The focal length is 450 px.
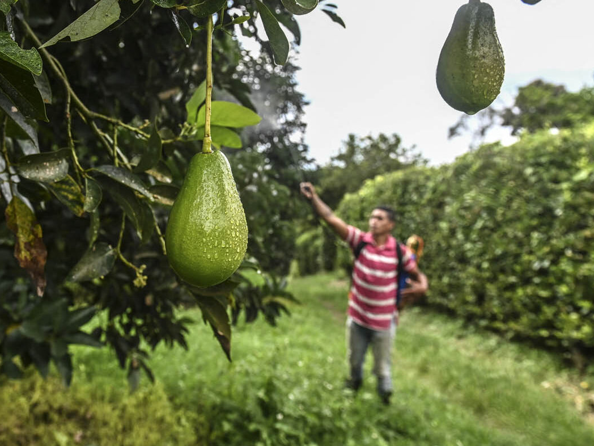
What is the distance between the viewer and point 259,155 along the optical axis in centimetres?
222

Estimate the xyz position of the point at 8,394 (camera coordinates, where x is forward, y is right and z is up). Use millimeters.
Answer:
(2953, -1975, -1175)

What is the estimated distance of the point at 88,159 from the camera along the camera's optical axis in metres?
1.64

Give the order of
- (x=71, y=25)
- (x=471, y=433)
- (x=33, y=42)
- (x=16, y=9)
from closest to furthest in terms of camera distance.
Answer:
(x=71, y=25)
(x=16, y=9)
(x=33, y=42)
(x=471, y=433)

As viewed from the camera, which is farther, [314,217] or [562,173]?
[562,173]

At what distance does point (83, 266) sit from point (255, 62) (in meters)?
1.64

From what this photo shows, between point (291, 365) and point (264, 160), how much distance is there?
8.30ft

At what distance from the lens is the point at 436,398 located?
4024mm

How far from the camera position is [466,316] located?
626 cm

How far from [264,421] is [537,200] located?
12.8ft

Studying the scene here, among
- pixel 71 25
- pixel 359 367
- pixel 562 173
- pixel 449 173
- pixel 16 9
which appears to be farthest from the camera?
pixel 449 173

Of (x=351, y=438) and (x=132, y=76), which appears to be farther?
(x=351, y=438)

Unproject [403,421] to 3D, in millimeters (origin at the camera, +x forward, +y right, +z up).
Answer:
(3412, 789, -1480)

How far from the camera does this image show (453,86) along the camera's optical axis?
0.50m

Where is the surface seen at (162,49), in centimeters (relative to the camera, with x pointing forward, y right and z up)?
(137, -42, 54)

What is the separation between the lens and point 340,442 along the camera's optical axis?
2.82m

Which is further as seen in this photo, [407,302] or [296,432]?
[407,302]

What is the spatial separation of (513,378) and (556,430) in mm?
920

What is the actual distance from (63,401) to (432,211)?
5.74 m

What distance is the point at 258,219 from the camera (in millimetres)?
1819

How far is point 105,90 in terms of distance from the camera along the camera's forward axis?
133 cm

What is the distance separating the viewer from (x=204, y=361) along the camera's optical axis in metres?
4.01

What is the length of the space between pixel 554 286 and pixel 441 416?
2091mm
